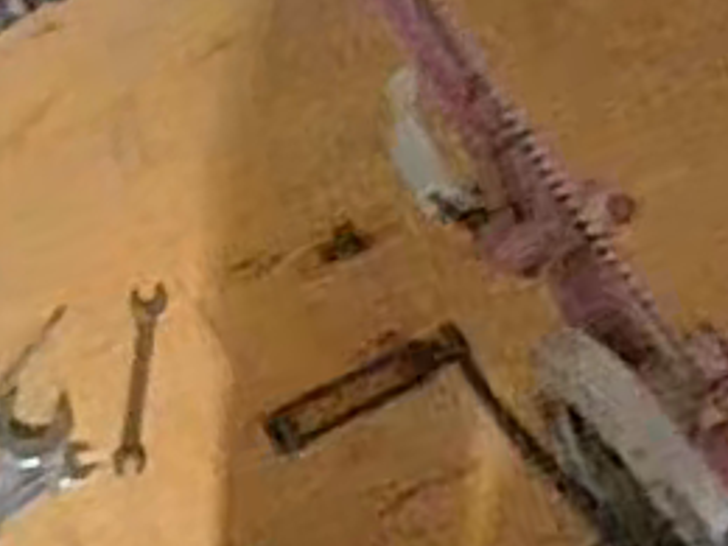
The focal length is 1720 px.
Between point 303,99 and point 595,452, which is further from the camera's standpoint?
point 303,99

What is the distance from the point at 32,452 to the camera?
1259mm

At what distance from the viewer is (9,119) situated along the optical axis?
1.321 meters

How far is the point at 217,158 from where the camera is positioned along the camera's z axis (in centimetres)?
131.3

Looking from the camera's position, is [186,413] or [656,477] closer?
[656,477]

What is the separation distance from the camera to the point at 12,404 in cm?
126.7

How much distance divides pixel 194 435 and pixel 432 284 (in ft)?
0.684

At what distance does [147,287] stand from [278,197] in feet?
0.399

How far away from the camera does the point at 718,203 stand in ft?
4.473

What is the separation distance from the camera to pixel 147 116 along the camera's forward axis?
1323mm

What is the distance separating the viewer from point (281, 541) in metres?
1.248

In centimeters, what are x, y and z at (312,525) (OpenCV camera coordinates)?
(-3.8, 18.3, 125.2)

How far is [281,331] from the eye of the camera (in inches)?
50.74

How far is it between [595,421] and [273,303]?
0.556m

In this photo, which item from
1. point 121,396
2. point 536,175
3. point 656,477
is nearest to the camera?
point 656,477

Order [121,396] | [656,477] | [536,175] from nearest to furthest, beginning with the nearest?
[656,477] < [536,175] < [121,396]

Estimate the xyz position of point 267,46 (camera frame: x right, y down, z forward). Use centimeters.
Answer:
(-7.4, -17.4, 131.5)

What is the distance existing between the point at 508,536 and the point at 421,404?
0.118m

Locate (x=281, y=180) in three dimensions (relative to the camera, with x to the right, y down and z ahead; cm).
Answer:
(-6.3, -7.1, 131.1)

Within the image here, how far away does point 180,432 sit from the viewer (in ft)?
4.159

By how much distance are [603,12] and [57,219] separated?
0.458 m

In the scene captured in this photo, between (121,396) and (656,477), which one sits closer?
(656,477)

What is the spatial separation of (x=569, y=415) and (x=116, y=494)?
0.544m
